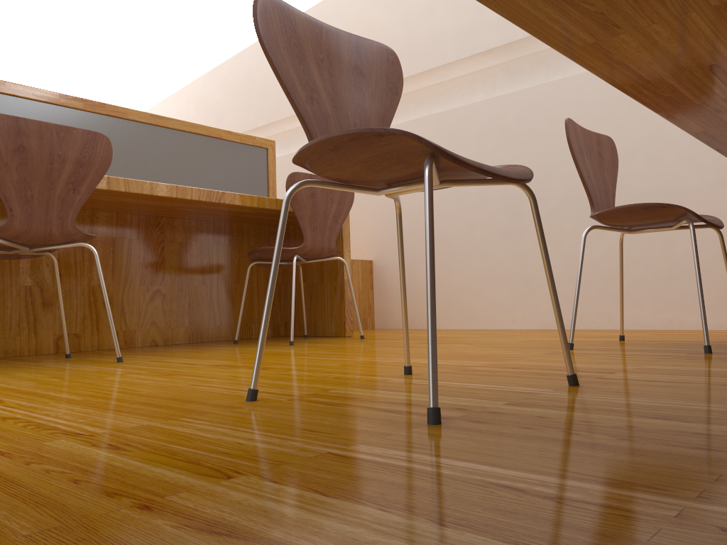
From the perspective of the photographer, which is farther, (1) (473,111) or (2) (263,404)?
(1) (473,111)

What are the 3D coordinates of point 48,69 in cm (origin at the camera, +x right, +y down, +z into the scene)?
(-373, -240, 747)

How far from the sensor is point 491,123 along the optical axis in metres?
3.29

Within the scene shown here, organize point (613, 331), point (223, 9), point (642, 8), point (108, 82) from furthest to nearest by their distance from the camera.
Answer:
1. point (108, 82)
2. point (223, 9)
3. point (613, 331)
4. point (642, 8)

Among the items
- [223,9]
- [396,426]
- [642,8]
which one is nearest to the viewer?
[396,426]

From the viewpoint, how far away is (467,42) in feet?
11.1

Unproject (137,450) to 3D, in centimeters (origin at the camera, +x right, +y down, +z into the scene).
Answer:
(-24, 19, 68)

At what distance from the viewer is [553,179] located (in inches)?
120

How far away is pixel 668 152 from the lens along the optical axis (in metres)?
2.71

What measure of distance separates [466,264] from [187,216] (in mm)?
1480

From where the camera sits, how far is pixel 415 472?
556 mm

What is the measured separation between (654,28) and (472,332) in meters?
2.14

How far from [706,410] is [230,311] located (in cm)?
243

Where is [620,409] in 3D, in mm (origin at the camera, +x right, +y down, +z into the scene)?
(340, 181, 831)

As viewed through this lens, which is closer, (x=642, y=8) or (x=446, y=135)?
(x=642, y=8)

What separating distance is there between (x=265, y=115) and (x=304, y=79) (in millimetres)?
3574

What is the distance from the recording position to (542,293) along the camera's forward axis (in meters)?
3.08

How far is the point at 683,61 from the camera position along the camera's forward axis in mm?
1107

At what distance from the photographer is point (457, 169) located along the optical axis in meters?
0.99

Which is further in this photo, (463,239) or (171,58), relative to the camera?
(171,58)

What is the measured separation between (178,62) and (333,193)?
3.62m

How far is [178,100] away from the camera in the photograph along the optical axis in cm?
532

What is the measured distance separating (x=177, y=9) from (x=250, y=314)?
12.3ft
